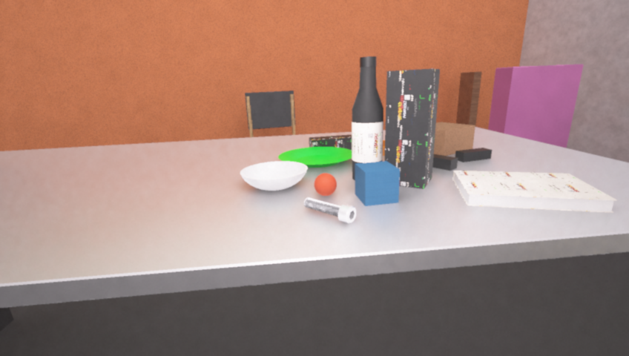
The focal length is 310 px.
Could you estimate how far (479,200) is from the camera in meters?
0.474

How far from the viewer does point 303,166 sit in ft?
2.046

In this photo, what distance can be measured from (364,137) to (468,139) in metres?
0.388

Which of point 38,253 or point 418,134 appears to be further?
point 418,134

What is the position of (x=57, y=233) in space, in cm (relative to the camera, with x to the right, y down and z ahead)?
(-36.9, 7.9, 44.4)

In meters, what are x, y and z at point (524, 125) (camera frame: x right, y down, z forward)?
(1.314, -0.328, 1.940)

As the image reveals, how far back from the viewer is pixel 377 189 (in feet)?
1.598

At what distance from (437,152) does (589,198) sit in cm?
36.9

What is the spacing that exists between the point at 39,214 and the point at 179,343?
2.820 ft

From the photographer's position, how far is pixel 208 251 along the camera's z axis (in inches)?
14.92

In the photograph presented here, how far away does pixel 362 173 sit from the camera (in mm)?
492

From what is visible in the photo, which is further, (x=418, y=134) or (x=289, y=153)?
(x=289, y=153)

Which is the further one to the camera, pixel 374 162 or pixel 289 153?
pixel 289 153

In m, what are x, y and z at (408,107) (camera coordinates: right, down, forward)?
(0.161, -0.120, 0.529)

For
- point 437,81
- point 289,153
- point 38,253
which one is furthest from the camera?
point 289,153

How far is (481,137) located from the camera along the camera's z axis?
3.233 feet

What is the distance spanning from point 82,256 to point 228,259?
18.5 centimetres

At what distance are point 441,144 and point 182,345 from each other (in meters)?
1.143

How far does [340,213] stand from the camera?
1.408 feet

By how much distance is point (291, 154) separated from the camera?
0.810 metres

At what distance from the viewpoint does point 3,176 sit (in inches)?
30.01

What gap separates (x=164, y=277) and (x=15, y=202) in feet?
1.507

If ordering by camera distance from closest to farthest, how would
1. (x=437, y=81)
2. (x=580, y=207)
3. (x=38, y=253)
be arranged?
1. (x=38, y=253)
2. (x=580, y=207)
3. (x=437, y=81)
